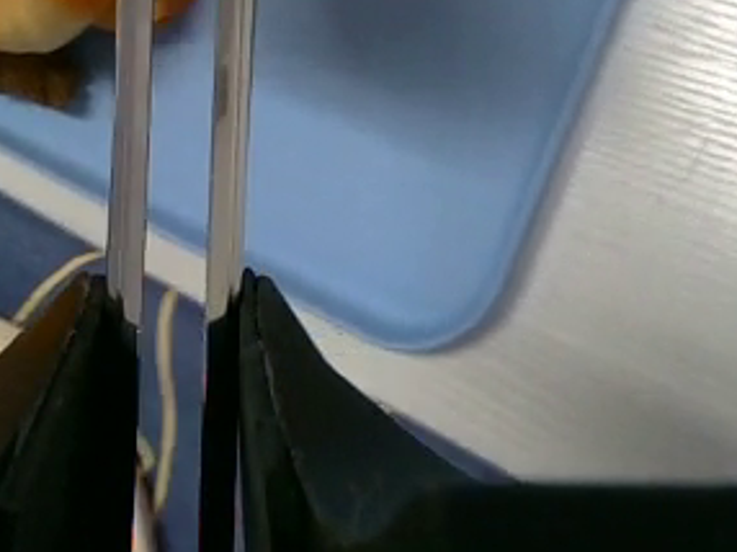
In this photo, of point x=325, y=411 and point x=336, y=331, the one closer to the camera is point x=325, y=411.
Between point x=493, y=272 and point x=351, y=194, the distance is 55 millimetres.
In this image, the depth of point x=704, y=114 is roughly 302 millimetres.
The camera sees point x=81, y=135 at a depth of 390 millimetres.
From the lens, point x=186, y=352 is about 370 millimetres away.
